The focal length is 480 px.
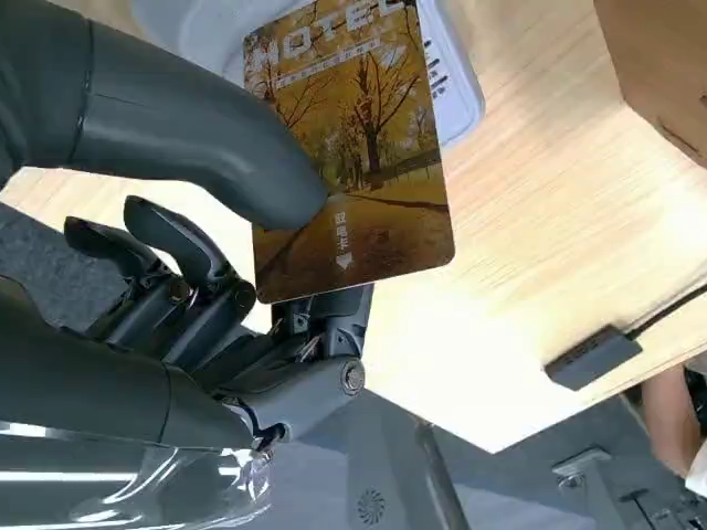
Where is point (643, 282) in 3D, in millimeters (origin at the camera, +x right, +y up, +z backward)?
(229, -14, -393)

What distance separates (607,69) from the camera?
9.62 inches

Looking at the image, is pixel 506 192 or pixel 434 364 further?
pixel 434 364

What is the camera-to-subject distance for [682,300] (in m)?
0.416

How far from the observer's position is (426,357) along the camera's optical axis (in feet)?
1.272

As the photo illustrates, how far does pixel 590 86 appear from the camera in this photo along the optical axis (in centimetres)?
24.9

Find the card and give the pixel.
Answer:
(360,155)

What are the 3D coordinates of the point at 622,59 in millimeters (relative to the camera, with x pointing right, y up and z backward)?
(124, 95, -229)

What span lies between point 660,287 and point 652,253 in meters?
0.053

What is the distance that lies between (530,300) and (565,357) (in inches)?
3.92

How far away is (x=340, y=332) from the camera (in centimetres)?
13.6

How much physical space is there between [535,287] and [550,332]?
0.234 ft

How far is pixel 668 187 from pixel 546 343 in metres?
0.158

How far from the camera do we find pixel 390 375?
394 mm

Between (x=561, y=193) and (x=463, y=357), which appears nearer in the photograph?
(x=561, y=193)

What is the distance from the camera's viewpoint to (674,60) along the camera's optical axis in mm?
188

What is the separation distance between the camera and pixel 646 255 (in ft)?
1.212
